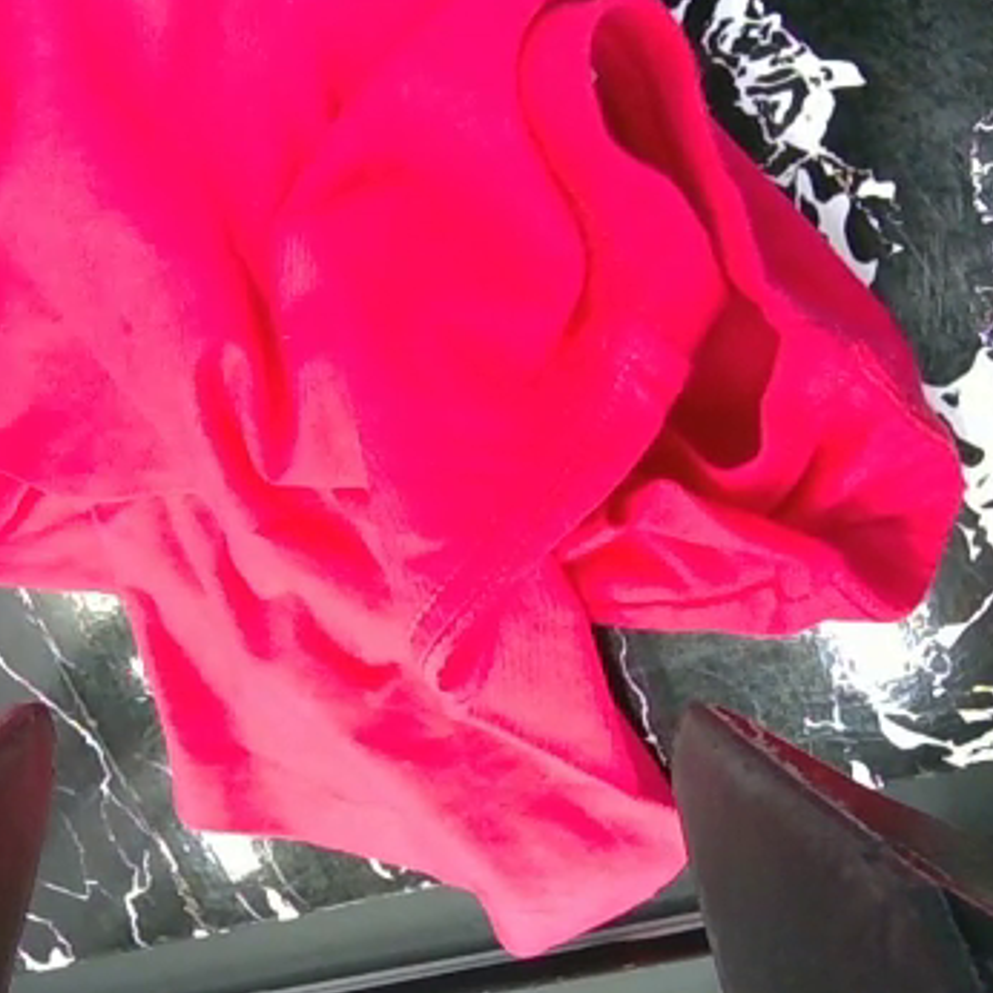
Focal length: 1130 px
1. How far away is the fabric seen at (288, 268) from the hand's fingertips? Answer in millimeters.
147 millimeters in a straight line.
